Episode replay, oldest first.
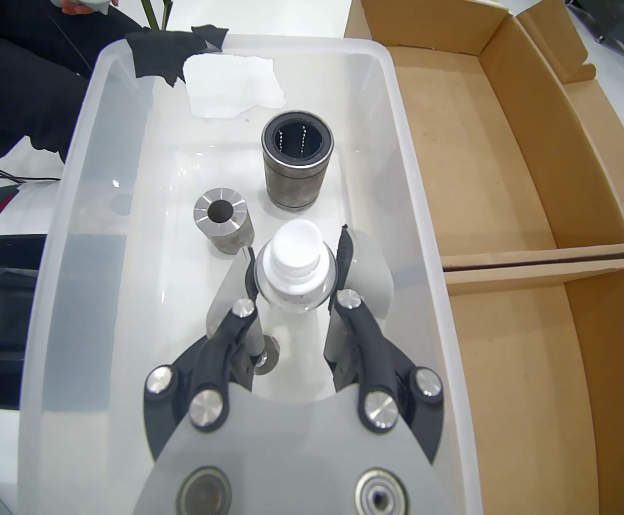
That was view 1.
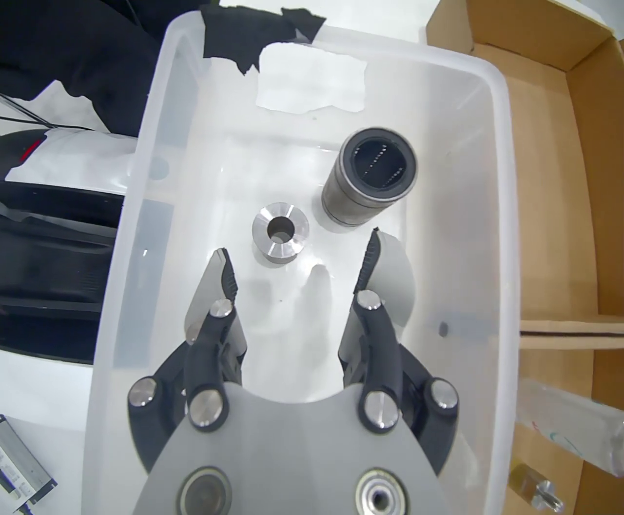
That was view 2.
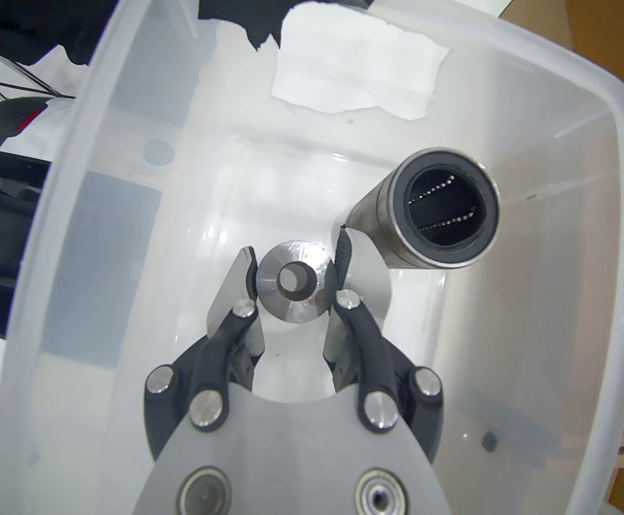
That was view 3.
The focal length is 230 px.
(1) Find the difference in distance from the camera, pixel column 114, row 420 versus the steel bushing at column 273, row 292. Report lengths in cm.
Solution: Depth difference is 3.8 centimetres.
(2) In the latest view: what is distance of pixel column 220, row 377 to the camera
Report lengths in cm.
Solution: 6.3 centimetres or so.
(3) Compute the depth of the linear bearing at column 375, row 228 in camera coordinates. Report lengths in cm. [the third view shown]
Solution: It's roughly 10.7 centimetres from the lens.
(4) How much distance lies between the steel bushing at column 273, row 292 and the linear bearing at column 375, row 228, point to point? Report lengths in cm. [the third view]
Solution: roughly 5.5 centimetres
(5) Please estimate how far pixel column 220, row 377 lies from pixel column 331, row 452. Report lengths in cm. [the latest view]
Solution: Just about 3.4 centimetres.
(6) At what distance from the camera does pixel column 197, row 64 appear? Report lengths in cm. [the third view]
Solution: About 11.0 centimetres.
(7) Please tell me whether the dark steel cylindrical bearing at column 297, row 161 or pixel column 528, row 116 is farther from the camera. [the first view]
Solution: Pixel column 528, row 116 is the farther one.
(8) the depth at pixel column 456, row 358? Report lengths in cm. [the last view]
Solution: Approximately 14.1 centimetres.
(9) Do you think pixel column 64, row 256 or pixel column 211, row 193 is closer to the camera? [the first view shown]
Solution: Pretty sure it's pixel column 64, row 256.
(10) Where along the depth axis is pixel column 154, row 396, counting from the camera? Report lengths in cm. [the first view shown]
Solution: Roughly 6.3 centimetres from the viewpoint.
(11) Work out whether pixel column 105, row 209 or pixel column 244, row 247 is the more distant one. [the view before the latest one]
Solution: Pixel column 105, row 209, by depth.
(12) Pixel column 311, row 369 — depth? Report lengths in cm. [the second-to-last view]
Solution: Close to 19.2 centimetres.
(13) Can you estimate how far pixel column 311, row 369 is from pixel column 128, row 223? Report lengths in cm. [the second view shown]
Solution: The distance is about 16.7 centimetres.
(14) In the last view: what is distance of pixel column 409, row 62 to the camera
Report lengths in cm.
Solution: Somewhere near 9.2 centimetres.
